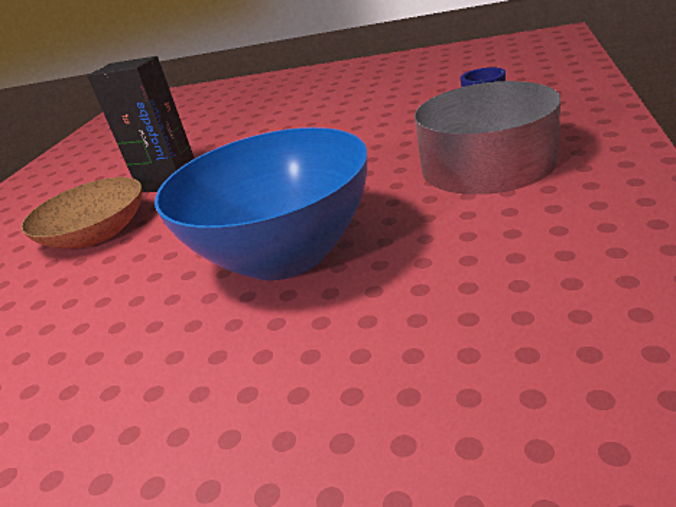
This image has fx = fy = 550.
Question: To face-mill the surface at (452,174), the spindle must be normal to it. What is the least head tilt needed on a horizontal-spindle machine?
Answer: 1 deg

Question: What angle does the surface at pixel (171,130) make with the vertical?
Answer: 0 deg

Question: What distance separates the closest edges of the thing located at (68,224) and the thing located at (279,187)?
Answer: 0.107 meters

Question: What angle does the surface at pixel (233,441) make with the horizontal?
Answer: 0 deg

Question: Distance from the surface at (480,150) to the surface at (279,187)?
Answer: 0.179 meters

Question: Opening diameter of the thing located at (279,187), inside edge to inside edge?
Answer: 0.163 meters

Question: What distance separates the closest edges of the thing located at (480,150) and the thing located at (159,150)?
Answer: 0.271 meters

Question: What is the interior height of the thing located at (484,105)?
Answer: 0.053 meters

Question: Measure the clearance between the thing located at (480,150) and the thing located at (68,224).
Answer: 0.286 meters

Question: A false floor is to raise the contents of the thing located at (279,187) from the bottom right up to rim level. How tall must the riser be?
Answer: 0.076 meters

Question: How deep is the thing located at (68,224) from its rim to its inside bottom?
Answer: 0.029 meters

